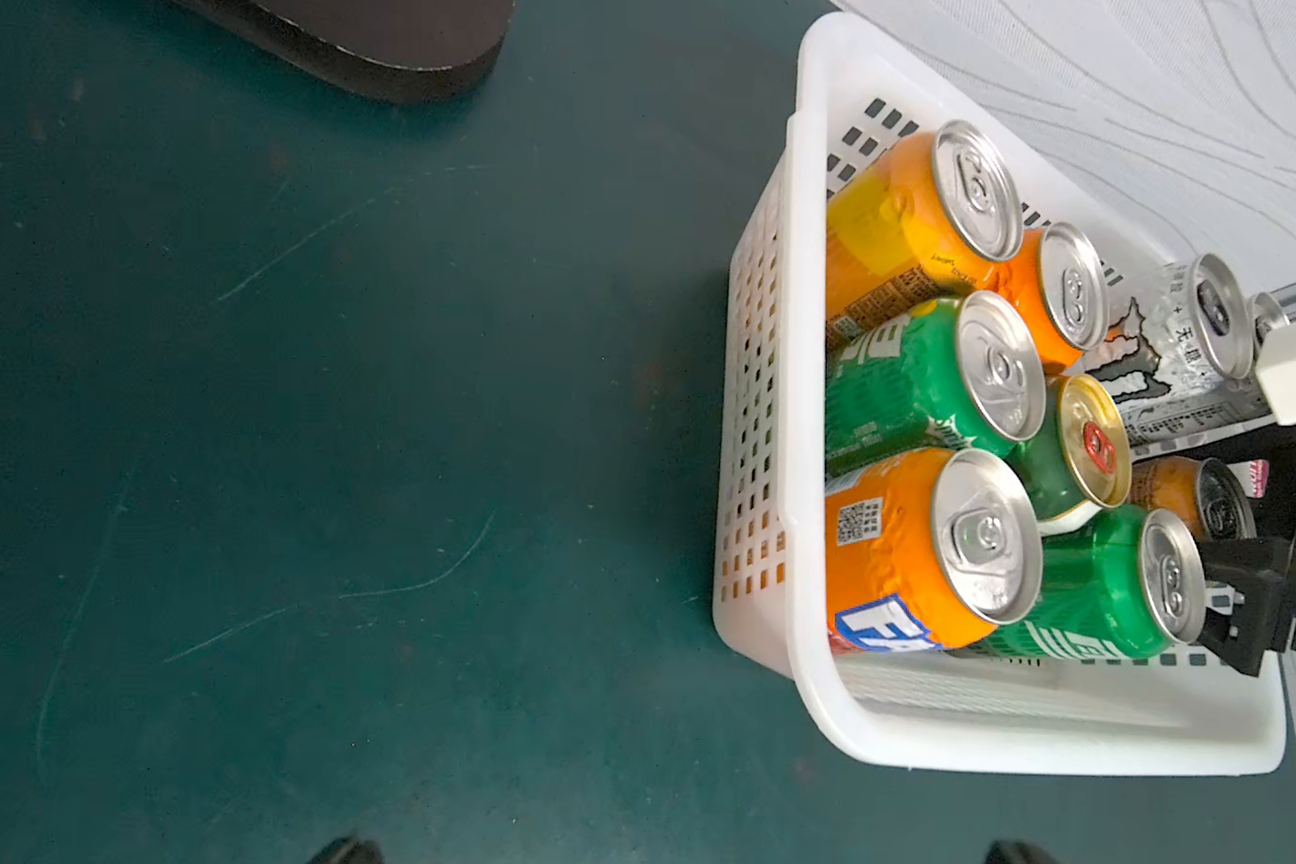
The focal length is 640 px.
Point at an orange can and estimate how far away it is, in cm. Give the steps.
Position in the image: (930, 519)
Opposite edges: (928, 449), (937, 649)
Size in pixels = √((937 - 928)² + (649 - 449)²) = 200 px
Real size ≈ 6.1 cm
Distance from the camera = focal length × real size / size in pixels = 640 × 6.1 / 200 = 19.5 cm
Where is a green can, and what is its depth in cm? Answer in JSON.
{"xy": [936, 380], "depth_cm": 22.1}
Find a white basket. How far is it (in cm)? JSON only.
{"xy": [1207, 735], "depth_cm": 31.3}
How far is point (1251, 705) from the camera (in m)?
0.34
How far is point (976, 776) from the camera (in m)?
0.36
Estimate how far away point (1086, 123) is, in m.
0.52
